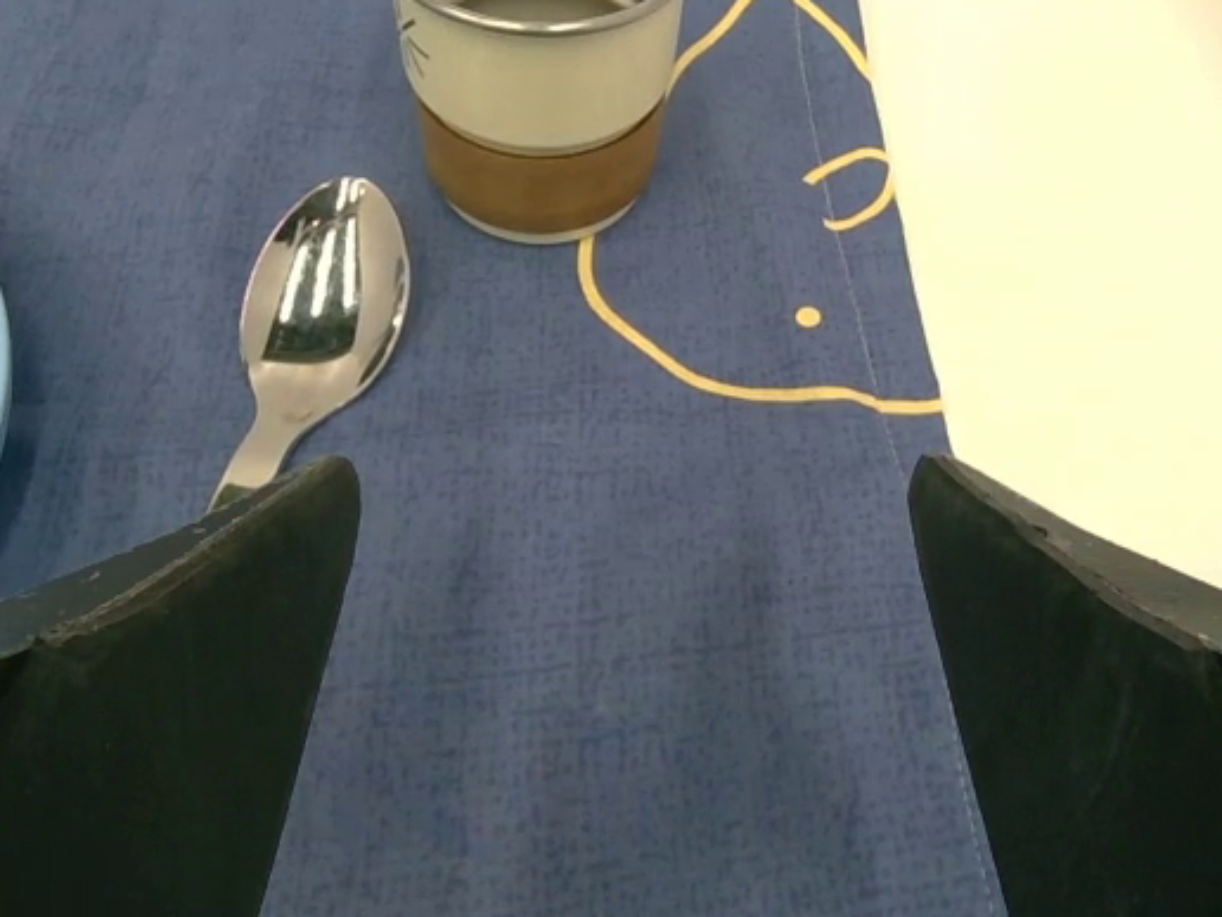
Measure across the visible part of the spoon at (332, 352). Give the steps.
Actual size: about 3.6 cm
Opposite edges: (240, 334), (384, 363)
Size in pixels = sqrt((384 - 240)^2 + (363 - 334)^2) = 147 px
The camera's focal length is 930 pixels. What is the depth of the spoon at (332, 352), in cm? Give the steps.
Depth = focal length * actual size / size in pixels = 930 * 3.6 / 147 = 22.8 cm
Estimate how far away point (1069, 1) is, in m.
0.356
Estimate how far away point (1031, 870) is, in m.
0.107
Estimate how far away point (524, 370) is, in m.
0.243
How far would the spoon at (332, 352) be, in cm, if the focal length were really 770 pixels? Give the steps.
Depth = focal length * actual size / size in pixels = 770 * 3.6 / 147 = 18.9 cm
